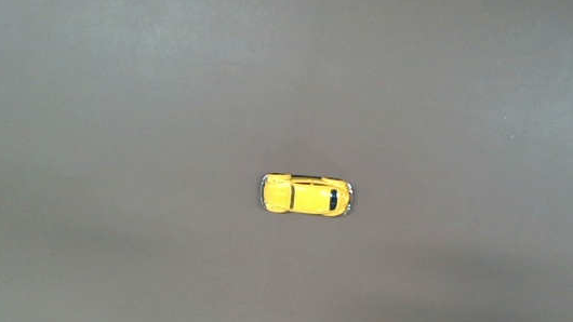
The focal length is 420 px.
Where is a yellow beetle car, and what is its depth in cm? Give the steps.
Location: (287, 192)
Edges: (261, 191), (352, 198)
Size in pixels = sqrt((352 - 261)**2 + (198 - 191)**2) = 91 px
True size ~ 11.1 cm
Depth = focal length * true size / size in pixels = 420 * 11.1 / 91 = 51.2 cm
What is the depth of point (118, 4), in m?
0.50
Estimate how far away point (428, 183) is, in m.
0.53
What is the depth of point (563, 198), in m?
0.52
